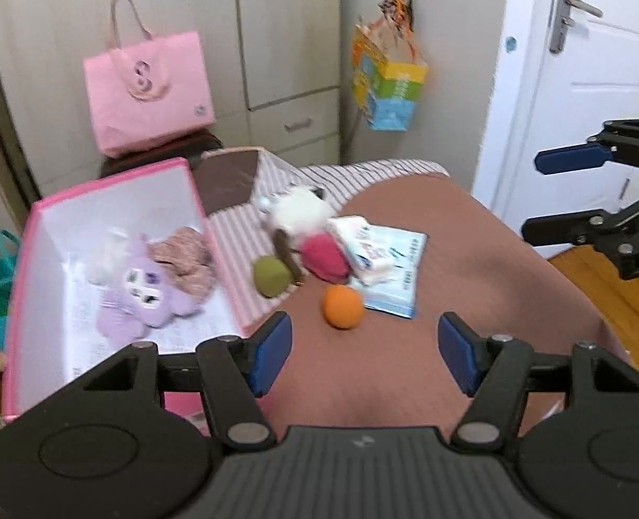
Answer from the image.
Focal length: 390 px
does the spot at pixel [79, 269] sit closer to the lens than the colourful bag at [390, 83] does Yep
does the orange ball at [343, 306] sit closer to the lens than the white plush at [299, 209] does Yep
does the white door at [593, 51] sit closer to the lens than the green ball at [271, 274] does Nope
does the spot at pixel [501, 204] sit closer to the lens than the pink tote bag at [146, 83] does Nope
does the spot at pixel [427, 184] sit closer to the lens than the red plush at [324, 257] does Nope
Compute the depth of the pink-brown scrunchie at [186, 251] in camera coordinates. 41.7 centimetres
